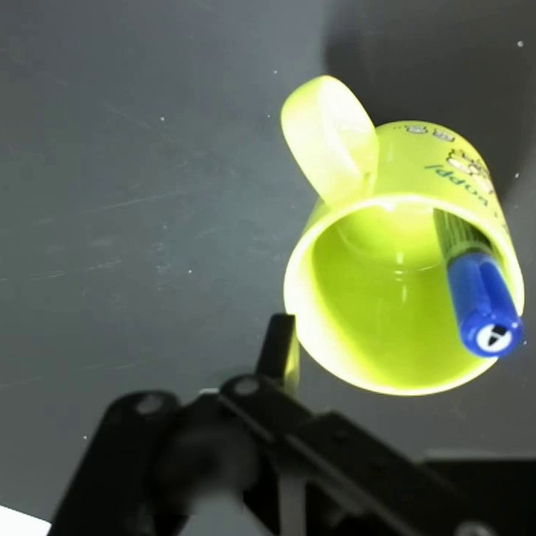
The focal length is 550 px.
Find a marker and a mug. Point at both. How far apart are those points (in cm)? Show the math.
Marker: pixel (486, 313), depth: about 15.0 cm
Mug: pixel (397, 172), depth: about 19.6 cm
Offset in the image plane: about 5.1 cm
Depth offset = 19.6 - 15.0 = 4.6 cm
Distance = sqrt(offset in the image plane^2 + depth offset^2) = sqrt(5.1^2 + 4.6^2) = 6.9 cm
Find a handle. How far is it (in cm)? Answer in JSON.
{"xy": [327, 123], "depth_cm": 19.0}
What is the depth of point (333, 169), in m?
0.191
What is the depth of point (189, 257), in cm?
31.4
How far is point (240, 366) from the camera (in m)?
0.352
